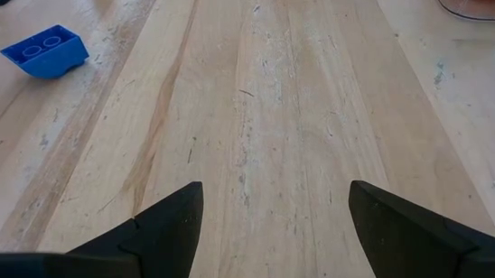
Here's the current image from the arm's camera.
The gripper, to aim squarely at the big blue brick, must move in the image up.
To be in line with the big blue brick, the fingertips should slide 159 mm to the left.
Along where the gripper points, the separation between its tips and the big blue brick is 133 mm.
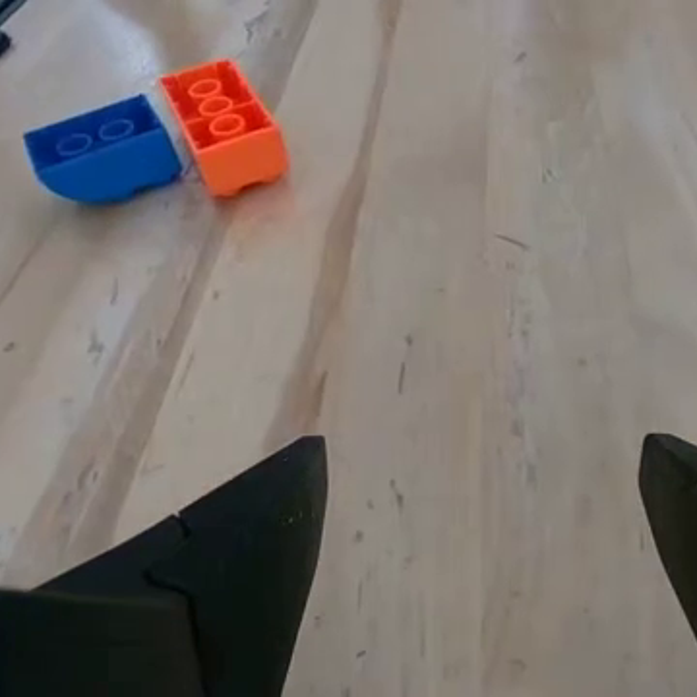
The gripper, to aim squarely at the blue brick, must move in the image up.
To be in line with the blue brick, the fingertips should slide 127 mm to the left.
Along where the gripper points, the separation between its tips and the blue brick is 141 mm.
